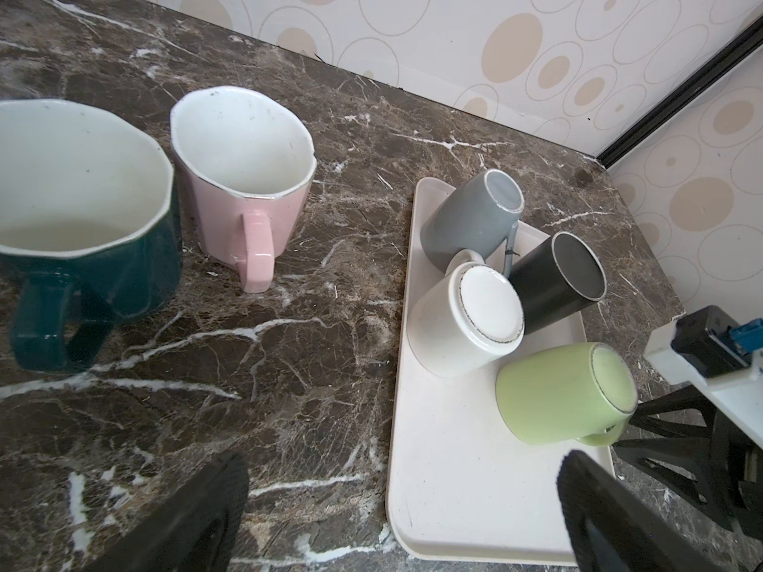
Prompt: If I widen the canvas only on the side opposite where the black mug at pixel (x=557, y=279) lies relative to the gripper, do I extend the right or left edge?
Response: left

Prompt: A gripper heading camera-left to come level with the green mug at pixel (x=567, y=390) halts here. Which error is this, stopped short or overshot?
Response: overshot

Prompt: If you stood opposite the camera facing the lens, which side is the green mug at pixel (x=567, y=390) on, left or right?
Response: left

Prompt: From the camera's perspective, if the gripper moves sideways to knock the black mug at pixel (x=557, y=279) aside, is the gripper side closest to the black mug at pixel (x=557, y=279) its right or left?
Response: right

